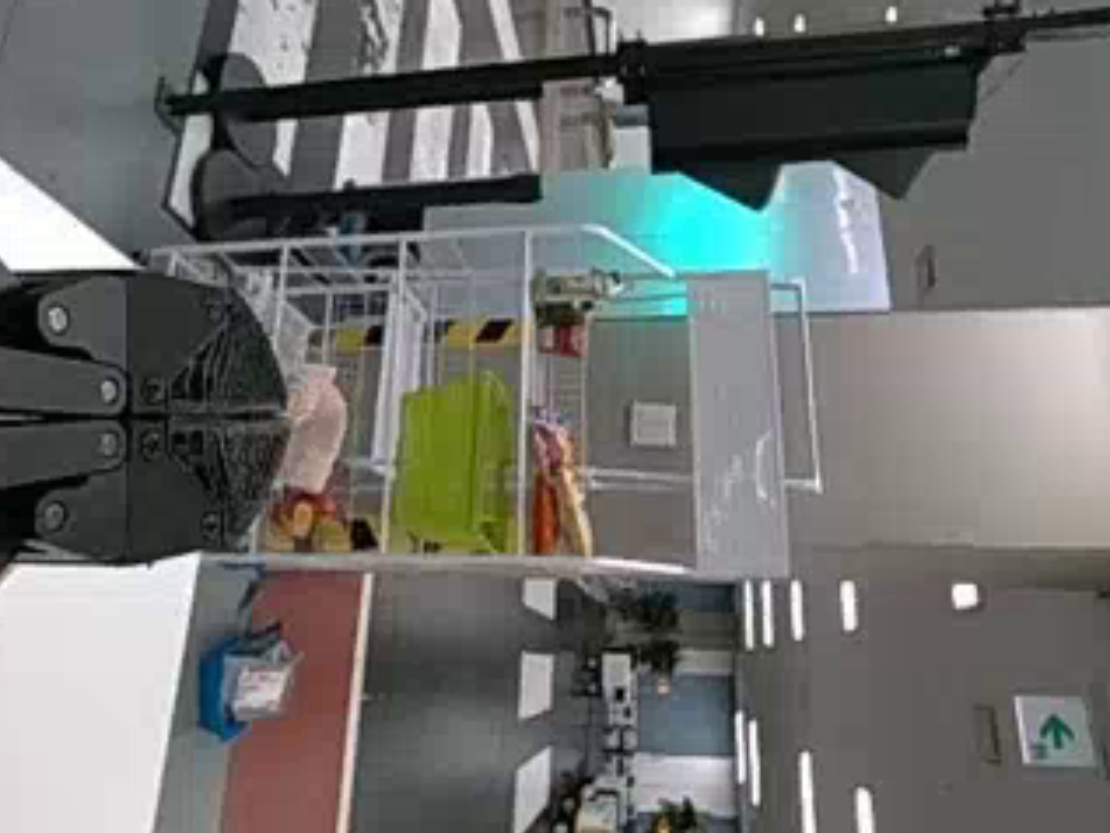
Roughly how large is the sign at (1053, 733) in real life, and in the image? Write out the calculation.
True span: about 23.2 cm
Endpoints: (1020, 733), (1090, 733)
Span in pixels = 1090 - 1020 = 70 px
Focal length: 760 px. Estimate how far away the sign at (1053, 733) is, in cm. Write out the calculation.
Depth = focal length * true span / span in pixels = 760 * 23.2 / 70 = 251.9 cm
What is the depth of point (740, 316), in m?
1.764
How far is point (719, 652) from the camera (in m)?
13.130
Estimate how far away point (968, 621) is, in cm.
378.4
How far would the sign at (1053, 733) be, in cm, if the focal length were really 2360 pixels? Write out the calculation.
Depth = focal length * true span / span in pixels = 2360 * 23.2 / 70 = 782.2 cm
